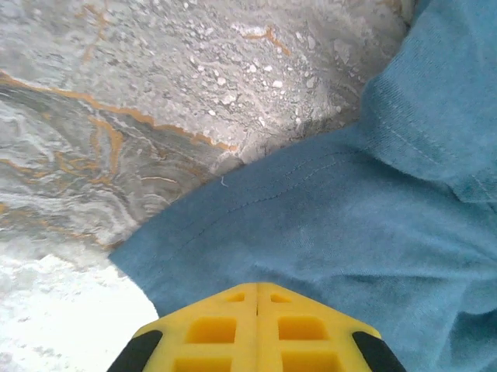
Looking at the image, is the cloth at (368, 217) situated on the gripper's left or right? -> Right.
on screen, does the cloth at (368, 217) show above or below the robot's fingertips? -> Above.
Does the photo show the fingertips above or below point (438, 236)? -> Below.
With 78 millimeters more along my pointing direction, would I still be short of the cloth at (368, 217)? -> No.
